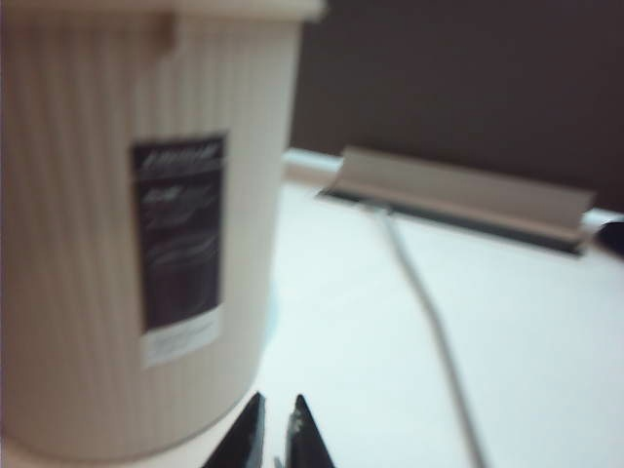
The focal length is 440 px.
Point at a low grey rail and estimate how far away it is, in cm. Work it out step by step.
Pixel: (468, 195)
Opposite edges: (340, 166), (581, 222)
Apparent size = √((581 − 340)² + (222 − 166)²) = 247 px
Actual size ≈ 36.9 cm
Distance = focal length × actual size / apparent size = 440 × 36.9 / 247 = 65.7 cm
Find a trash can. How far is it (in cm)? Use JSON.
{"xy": [78, 245], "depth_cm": 19.4}
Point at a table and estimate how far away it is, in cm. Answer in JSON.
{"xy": [391, 341], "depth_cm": 38.3}
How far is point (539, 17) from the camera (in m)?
0.590
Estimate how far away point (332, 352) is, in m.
0.366
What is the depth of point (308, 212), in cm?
62.2
